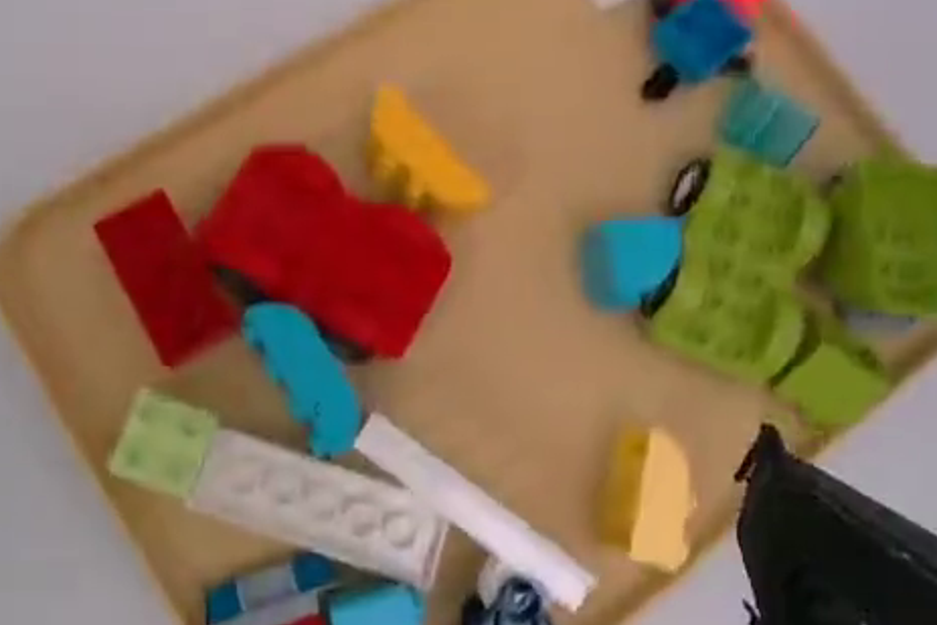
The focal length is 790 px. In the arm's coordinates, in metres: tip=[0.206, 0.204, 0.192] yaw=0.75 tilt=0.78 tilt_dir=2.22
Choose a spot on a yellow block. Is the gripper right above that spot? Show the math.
Yellow block: pixel (415, 164)
Spot straight below the gripper: (304, 480)
Gap right in the image ≈ 0.042 m
Gap up in the image ≈ 0.122 m
Image right, in the arm's axes = (cos(yaw), sin(yaw)) = (cos(0.75), sin(0.75)) = (0.732, 0.682)
Image up, in the arm's axes = (-sin(yaw), cos(yaw)) = (-0.682, 0.732)
Move = gap right · image right + gap up · image up = 0.042 · (0.732, 0.682) + 0.122 · (-0.682, 0.732) = (-0.052, 0.118) m
New position = tip + move = (0.206, 0.204) + (-0.052, 0.118) = (0.154, 0.322) m
Distance to move = √((-0.052)² + 0.118²) = 0.129 m
Lined up (within 0.02 m)? 0.129 ≥ 0.02, so no
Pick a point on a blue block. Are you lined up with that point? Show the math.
Blue block: pixel (300, 361)
Spot straight below the gripper: (304, 480)
Gap right in the image ≈ -0.003 m
Gap up in the image ≈ 0.042 m
Image right, in the arm's axes = (cos(yaw), sin(yaw)) = (cos(0.75), sin(0.75)) = (0.732, 0.682)
Image up, in the arm's axes = (-sin(yaw), cos(yaw)) = (-0.682, 0.732)
Move = gap right · image right + gap up · image up = -0.003 · (0.732, 0.682) + 0.042 · (-0.682, 0.732) = (-0.031, 0.029) m
New position = tip + move = (0.206, 0.204) + (-0.031, 0.029) = (0.175, 0.233) m
Distance to move = √((-0.031)² + 0.029²) = 0.042 m
Lined up (within 0.02 m)? 0.042 ≥ 0.02, so no
